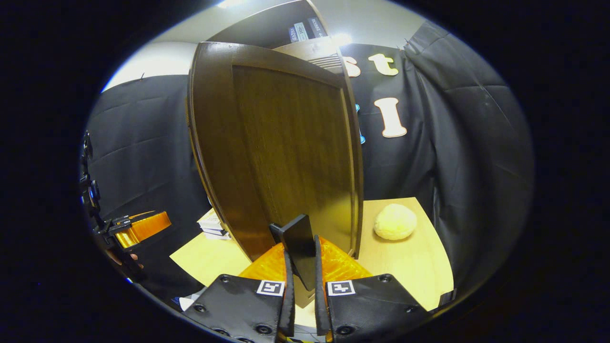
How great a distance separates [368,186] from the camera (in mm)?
1051

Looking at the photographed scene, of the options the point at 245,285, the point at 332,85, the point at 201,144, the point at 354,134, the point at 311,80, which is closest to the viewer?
the point at 245,285

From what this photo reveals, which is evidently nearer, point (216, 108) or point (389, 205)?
point (216, 108)

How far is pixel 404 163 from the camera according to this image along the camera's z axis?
92.0cm

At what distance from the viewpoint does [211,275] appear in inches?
15.64

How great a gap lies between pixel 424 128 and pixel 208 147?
47.65 inches

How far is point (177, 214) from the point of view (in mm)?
867

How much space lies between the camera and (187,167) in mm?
941

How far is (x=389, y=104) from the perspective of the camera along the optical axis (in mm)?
852

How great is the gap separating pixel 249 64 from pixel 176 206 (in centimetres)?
129.4

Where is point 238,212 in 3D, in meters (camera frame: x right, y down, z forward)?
(-0.056, 0.035, 0.116)

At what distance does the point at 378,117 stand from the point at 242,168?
105.7 cm

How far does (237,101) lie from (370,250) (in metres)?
0.600

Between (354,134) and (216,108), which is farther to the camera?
(354,134)

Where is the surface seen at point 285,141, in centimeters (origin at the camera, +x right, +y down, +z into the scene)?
(-2.2, -4.2, 16.1)

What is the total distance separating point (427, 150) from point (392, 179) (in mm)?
362

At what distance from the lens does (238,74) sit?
0.326ft

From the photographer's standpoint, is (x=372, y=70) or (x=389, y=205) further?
(x=372, y=70)

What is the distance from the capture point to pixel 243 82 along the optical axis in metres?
0.107

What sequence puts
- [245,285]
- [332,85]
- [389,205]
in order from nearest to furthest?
[245,285]
[332,85]
[389,205]

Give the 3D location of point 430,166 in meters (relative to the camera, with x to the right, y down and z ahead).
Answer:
(0.857, -0.068, 0.799)

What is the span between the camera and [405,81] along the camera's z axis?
753 millimetres

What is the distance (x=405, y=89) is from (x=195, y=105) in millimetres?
1257
